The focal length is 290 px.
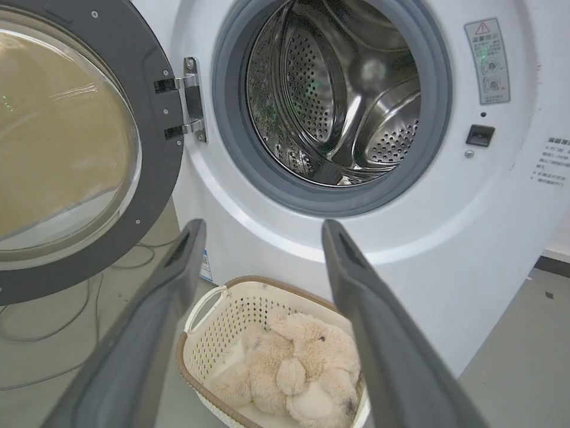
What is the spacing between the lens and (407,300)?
45.5cm

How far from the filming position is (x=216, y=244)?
630 millimetres

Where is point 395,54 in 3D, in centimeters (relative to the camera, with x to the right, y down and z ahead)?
(23.9, -34.8, 64.5)

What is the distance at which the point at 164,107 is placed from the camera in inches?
17.04

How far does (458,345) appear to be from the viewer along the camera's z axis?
0.453m

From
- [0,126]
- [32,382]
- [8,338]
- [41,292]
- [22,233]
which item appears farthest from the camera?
[8,338]

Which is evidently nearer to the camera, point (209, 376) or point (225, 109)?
point (225, 109)

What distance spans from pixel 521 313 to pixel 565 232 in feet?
0.789

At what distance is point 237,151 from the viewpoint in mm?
496

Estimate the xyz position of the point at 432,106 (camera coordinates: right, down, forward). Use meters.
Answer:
(0.161, -0.118, 0.329)

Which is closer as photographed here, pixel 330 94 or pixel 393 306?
pixel 393 306

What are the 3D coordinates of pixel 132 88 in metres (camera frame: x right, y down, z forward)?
(-0.215, -0.177, 0.387)

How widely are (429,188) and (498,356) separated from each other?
0.482 metres

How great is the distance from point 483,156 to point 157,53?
43.7cm

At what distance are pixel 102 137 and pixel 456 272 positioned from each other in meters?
0.490

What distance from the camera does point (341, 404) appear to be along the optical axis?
407 millimetres

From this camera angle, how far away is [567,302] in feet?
2.417

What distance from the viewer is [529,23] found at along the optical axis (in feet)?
0.834

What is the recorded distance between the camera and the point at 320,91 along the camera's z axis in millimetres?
762

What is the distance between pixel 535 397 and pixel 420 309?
34.4 cm

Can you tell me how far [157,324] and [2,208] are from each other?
1.265 ft

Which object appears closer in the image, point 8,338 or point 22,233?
point 22,233

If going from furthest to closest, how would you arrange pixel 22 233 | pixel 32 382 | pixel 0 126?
pixel 32 382 > pixel 22 233 > pixel 0 126
